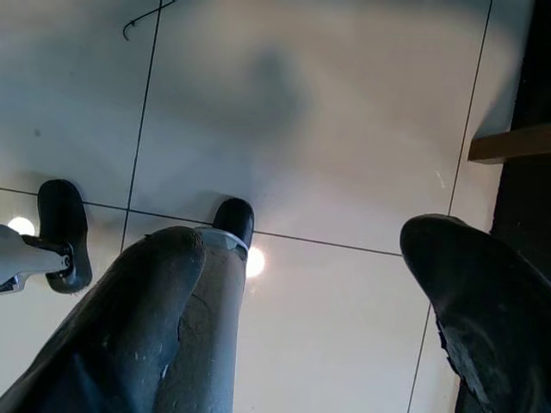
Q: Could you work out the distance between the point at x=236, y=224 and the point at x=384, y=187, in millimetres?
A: 276
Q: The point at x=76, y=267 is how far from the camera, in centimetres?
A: 57
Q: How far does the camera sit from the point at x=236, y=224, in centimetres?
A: 58
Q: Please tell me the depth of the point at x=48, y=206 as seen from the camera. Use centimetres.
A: 57
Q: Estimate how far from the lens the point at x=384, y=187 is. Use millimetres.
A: 631
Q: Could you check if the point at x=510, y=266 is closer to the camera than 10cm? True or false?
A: true
